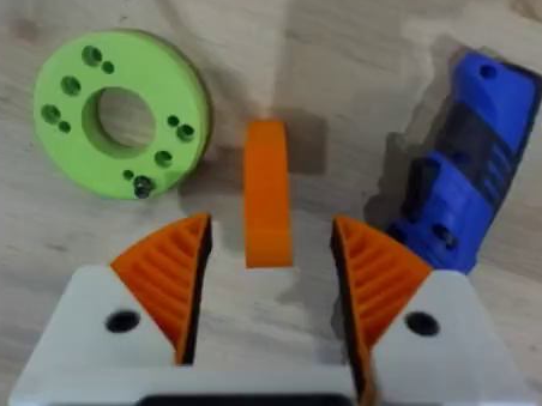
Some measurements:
1. distance camera the spot at pixel column 410, row 115
In cm, please. Return JSON.
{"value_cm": 24.9}
2. How far away from the viewer does the spot at pixel column 309, row 217 sit (cm)? Return JSON.
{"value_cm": 27.5}
3. Estimate the real-world distance between the spot at pixel column 168, row 379 and the spot at pixel column 410, row 115. In cm, please. Return JSON.
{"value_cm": 20.4}
4. How far is the spot at pixel column 168, row 379 from me, looking through this camera (cm)? Return JSON.
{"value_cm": 9.5}
5. From where this photo was taken, how far away is the spot at pixel column 510, row 276 (cm)? Return JSON.
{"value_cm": 29.8}
6. Is the spot at pixel column 419, row 182 at less than 10 centimetres from the camera? Return JSON.
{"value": false}
7. What depth does the camera see the spot at pixel column 240, row 317 at (cm)? Return JSON.
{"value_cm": 30.9}
8. How much distance separates the camera from the spot at pixel column 336, row 355 (cm)? Return JSON.
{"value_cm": 32.7}
